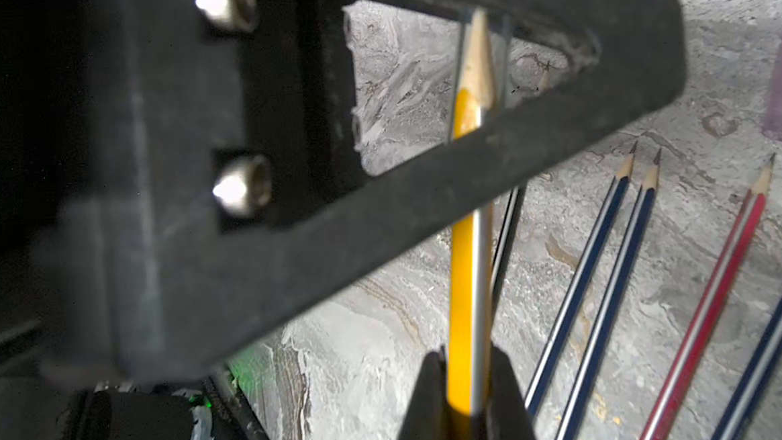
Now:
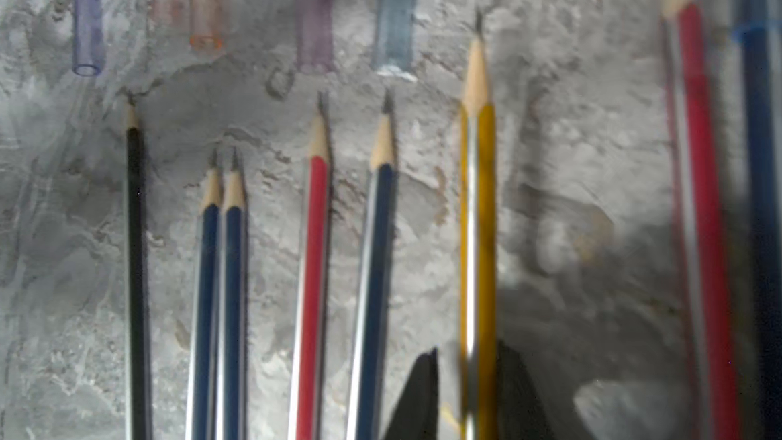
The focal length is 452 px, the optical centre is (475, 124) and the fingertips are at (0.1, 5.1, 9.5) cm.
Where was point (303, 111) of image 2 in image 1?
[740, 155]
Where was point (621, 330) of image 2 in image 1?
out of view
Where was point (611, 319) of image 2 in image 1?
out of view
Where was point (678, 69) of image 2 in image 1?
out of view
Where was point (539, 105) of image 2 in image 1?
out of view
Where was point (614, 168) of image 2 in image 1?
out of view
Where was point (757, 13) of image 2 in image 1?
out of view
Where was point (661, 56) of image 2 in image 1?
out of view
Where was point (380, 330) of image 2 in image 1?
out of view
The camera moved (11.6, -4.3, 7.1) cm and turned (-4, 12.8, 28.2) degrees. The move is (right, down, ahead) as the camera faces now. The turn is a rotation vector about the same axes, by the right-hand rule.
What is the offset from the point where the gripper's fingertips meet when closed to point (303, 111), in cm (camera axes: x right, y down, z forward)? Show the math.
In image 1: (740, 155)
Lens distortion: small
Corrected for the turn = (740, 155) rotated by (4, -12.8, -28.2) degrees = (601, 29)
Parallax in x = 601 - 303 = 298 px
Pixels from centre = 601 - 475 = 126 px
Depth = (focal length * move right - pixels from centre * move ahead) / parallax = (452 * 11.6 - 126 * 7.1) / 298 = (5243.2 - 894.6) / 298 = 4348.6 / 298 = 14.6 cm
Right of the camera = (x - centre x) * depth / focal length = (303 - 475) * 14.6 / 452 = -5.6 cm
Down from the camera = (y - centre y) * depth / focal length = (111 - 124) * 14.6 / 452 = -0.4 cm
From the fingertips = (right, down, depth) - fingertips = (-5.6, -0.4, 14.6) - (0.1, 5.1, 9.5) = (-5.7, -5.5, 5.1) cm
Between the fingers? no
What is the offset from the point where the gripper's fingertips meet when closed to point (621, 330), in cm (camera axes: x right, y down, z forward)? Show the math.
In image 1: out of view, so can't triangulate
Depth by eye: about 8.8 cm
Right of the camera: about 2.8 cm
Down from the camera: about 3.7 cm
From the fingertips = (right, down, depth) - fingertips = (2.8, 3.7, 8.8) - (0.1, 5.1, 9.5) = (2.7, -1.4, -0.7) cm
Between the fingers? maybe
